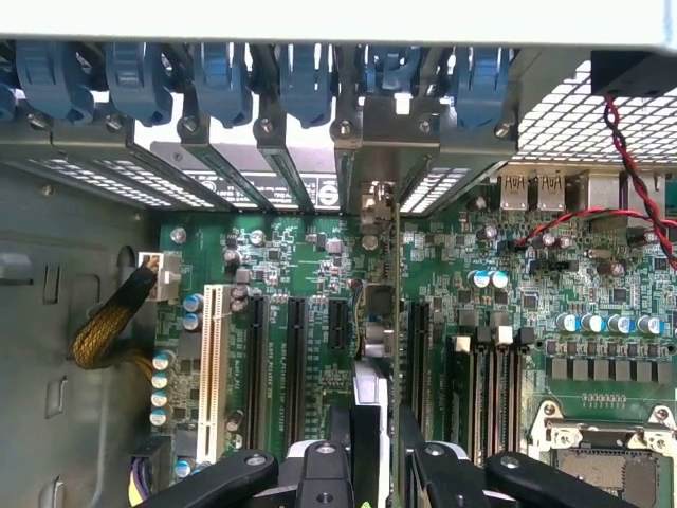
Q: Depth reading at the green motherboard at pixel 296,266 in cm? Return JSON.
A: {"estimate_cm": 21.7}
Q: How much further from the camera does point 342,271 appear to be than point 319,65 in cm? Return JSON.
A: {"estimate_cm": 12.0}
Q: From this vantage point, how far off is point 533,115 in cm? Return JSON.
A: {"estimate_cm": 13.4}
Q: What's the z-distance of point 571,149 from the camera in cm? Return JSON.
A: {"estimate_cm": 16.4}
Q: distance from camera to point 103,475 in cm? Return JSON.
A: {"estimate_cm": 18.7}
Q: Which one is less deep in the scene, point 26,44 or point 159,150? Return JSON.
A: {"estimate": "point 26,44"}
